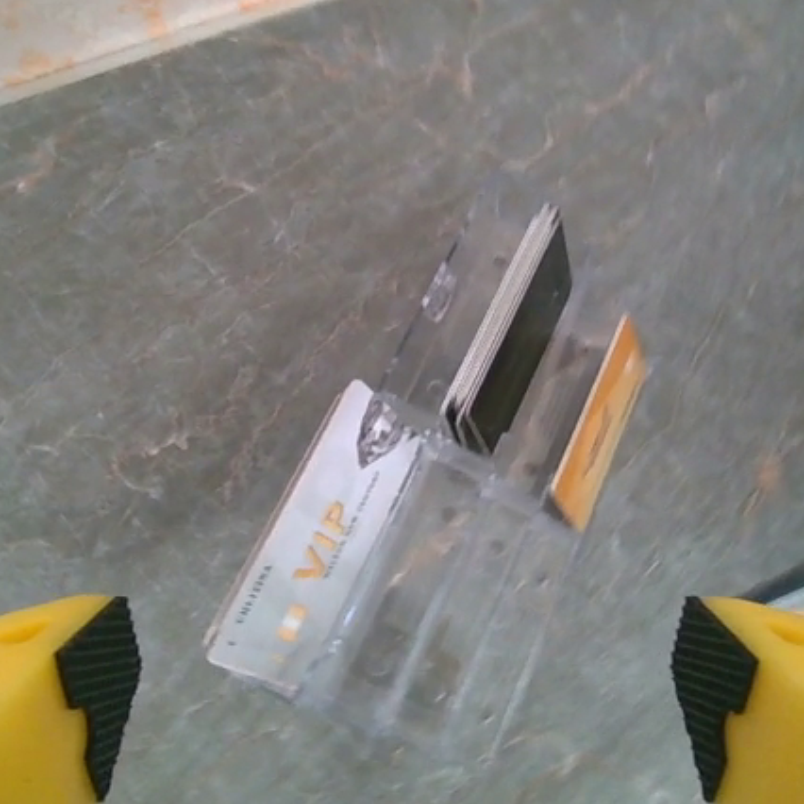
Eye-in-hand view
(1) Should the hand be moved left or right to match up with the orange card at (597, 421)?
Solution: right
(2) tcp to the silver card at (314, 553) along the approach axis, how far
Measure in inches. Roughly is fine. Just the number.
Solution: 4
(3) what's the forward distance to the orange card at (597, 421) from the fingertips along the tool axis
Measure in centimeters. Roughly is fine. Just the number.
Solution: 20
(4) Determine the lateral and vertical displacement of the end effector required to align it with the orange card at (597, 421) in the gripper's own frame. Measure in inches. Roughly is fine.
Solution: right by 3; down by 4
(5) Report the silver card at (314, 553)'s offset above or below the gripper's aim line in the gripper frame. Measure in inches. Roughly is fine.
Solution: down by 3
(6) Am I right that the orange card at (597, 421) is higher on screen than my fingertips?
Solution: yes
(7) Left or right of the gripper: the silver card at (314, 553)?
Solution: left
